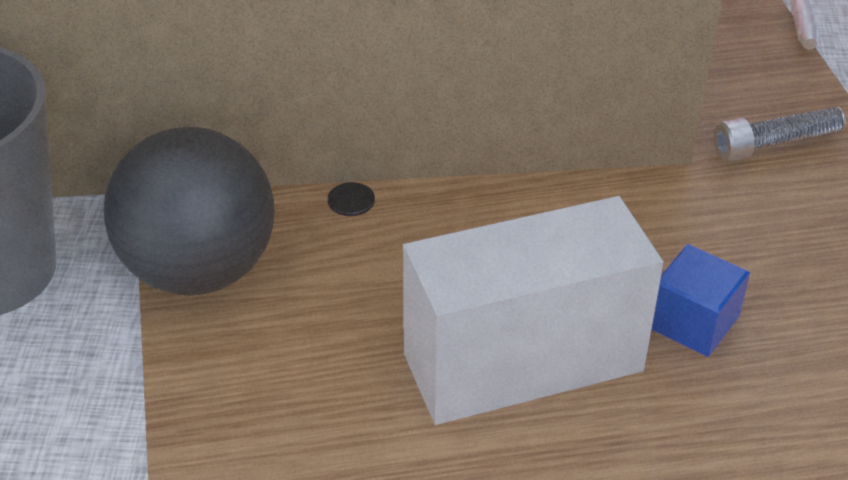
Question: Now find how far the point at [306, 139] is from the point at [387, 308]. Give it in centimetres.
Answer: 8.9

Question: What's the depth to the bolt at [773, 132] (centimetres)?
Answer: 59.5

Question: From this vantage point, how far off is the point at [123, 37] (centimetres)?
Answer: 52.6

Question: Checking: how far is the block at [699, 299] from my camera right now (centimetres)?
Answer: 49.8

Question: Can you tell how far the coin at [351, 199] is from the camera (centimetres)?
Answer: 57.6

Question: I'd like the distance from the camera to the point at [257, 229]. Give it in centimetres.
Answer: 50.8

